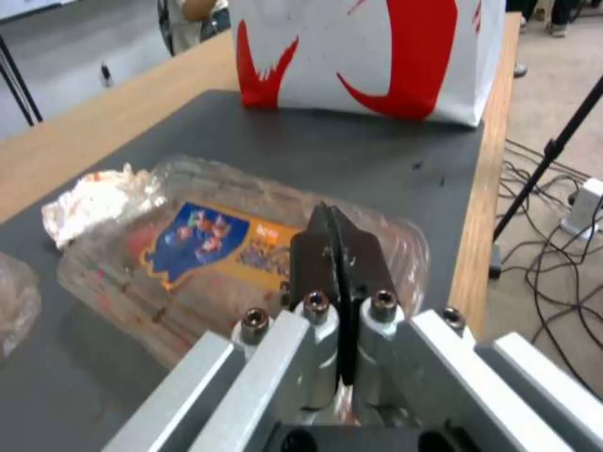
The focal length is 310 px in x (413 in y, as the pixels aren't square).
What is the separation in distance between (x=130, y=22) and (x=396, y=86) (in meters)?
3.145

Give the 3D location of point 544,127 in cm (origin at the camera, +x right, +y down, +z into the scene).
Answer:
(141.7, -43.3, 176.0)

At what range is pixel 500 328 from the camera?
1017 millimetres

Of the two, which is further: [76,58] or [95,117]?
[76,58]

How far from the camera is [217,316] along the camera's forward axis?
161mm

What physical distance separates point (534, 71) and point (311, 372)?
2.976 meters

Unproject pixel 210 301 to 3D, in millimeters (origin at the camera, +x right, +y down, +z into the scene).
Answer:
(-49, 30, 165)

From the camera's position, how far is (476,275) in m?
0.190

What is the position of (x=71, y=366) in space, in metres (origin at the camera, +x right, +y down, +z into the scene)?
(-0.141, 0.065, 0.186)

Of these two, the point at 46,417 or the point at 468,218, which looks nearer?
the point at 46,417

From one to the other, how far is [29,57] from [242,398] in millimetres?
2931

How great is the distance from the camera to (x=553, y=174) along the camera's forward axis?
1461mm

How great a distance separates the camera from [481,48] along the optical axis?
10.36 inches

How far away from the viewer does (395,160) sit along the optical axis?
0.286 metres

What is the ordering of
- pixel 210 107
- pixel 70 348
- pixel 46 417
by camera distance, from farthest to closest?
pixel 210 107 > pixel 70 348 > pixel 46 417

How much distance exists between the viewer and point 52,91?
225.8 centimetres

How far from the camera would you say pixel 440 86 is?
281mm

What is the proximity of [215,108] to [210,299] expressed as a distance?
332 mm

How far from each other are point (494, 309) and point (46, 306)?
4.027ft

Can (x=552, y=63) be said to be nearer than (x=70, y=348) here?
No

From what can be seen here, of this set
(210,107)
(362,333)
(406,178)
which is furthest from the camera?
(210,107)

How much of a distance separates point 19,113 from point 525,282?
3.049m

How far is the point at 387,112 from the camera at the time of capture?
12.71 inches
